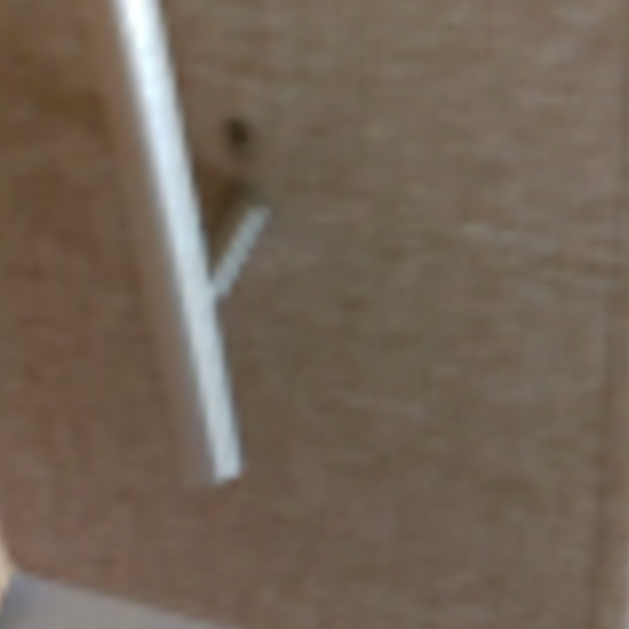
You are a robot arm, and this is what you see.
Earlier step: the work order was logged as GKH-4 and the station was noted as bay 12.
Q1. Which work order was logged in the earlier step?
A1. The work order logged was GKH-4.

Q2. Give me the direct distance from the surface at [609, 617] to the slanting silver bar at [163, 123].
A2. 14.8 centimeters

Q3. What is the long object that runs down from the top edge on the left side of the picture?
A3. A silver bar, like a handle

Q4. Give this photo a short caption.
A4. Silver bar against a brown panel

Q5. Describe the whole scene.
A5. A blurry close-up shows a brown, wood-like surface with a long pale silver bar slanting across its left side. A short, thin piece branches off the bar near a small dark spot. A bit of a grey surface shows in the bottom left corner.

